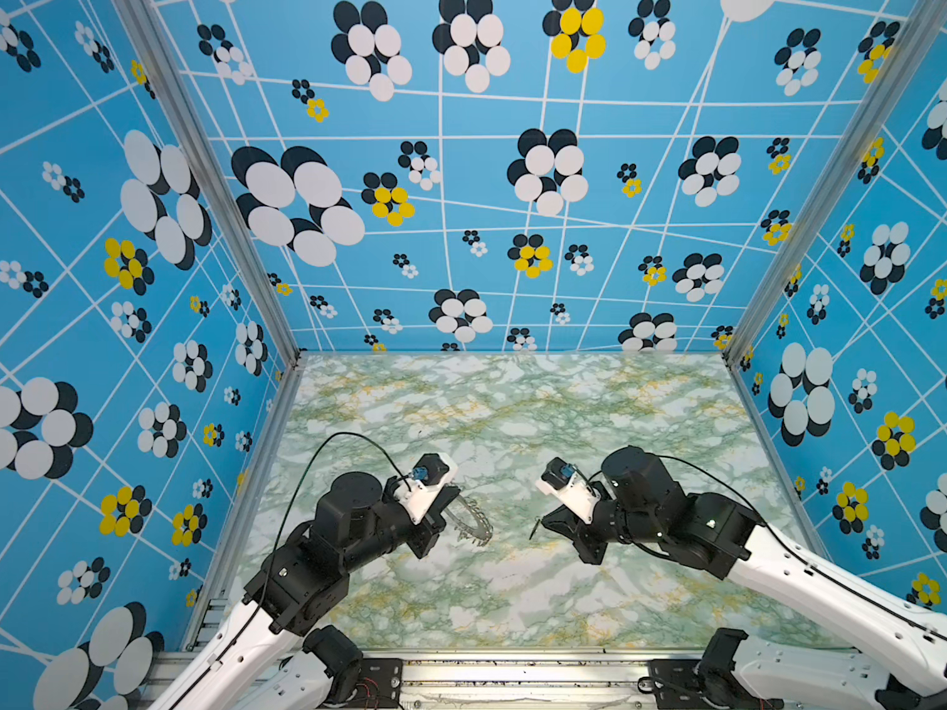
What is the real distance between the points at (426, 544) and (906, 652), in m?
0.487
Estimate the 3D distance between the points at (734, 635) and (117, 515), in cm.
92.8
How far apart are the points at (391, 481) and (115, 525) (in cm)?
44.1
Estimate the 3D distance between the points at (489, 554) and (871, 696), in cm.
57.1
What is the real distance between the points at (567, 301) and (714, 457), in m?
0.493
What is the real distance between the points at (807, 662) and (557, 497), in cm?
34.9
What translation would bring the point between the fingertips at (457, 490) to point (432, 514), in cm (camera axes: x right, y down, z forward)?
-2.8, 1.3, -8.7
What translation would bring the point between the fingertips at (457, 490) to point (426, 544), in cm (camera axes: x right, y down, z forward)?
-3.5, 5.0, -9.2
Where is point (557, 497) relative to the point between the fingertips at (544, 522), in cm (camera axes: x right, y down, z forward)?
0.6, -6.0, -9.3
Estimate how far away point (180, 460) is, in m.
0.830
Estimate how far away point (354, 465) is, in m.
1.014
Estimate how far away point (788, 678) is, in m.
0.561
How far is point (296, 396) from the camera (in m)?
1.148
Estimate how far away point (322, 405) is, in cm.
112.4
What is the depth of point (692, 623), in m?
0.808
